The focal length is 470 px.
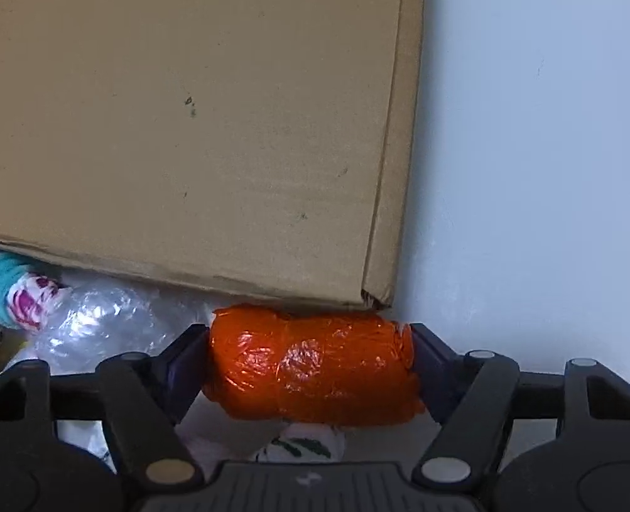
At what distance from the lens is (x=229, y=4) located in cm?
19.8

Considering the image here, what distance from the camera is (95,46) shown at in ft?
0.686

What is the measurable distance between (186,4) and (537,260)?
199 millimetres

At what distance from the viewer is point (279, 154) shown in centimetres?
18.2

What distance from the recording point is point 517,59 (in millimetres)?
177

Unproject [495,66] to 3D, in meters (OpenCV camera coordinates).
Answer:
(0.078, -0.080, 0.178)

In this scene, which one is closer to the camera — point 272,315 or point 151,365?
point 151,365

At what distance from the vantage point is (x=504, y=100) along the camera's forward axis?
17.5 centimetres

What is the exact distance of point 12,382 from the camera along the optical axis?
77mm

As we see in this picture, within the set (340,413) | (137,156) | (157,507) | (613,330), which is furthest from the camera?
(137,156)

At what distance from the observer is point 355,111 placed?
18.0 cm

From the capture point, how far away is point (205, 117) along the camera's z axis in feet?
0.625

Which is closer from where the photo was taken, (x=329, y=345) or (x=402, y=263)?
(x=329, y=345)

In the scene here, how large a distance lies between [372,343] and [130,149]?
14.1 centimetres

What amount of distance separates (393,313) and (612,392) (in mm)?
98

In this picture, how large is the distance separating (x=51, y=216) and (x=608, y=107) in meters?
0.259

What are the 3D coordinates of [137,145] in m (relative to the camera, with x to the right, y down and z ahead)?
(-0.079, -0.049, 0.195)

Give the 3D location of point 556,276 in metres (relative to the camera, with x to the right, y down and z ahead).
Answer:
(0.091, 0.009, 0.161)

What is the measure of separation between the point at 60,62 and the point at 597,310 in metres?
0.284

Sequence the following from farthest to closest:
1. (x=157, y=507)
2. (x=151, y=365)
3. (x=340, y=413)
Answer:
(x=340, y=413) → (x=151, y=365) → (x=157, y=507)

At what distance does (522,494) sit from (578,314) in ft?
0.421

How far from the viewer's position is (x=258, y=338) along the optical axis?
12.7 cm

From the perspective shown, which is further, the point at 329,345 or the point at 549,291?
the point at 549,291
